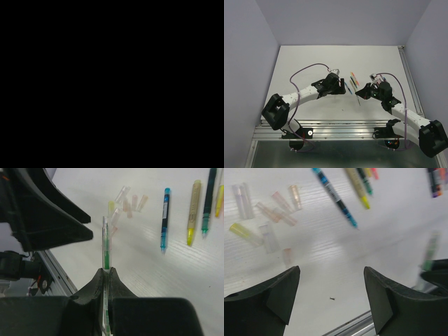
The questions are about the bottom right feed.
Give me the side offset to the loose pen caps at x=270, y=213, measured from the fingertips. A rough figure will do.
Left 9 cm.
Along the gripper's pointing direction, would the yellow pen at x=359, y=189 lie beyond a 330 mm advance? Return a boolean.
False
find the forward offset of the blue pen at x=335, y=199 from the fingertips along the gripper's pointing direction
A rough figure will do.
Approx. 12 cm.
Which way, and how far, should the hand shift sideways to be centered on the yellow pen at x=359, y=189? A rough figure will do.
Right 4 cm.
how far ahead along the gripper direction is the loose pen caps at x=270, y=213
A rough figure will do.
Approx. 8 cm.
